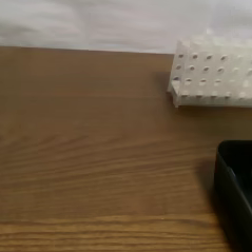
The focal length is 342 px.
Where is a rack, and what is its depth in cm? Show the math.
Position in the image: (238, 71)
Endpoints: (237, 106), (239, 40)
Span in pixels = sqrt((239 - 237)^2 + (106 - 40)^2) = 66 px
True span: about 9.8 cm
Distance from the camera = focal length * true span / span in pixels = 342 * 9.8 / 66 = 50.8 cm
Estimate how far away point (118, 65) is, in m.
0.595
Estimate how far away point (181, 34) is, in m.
0.650
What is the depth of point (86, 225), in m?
0.306
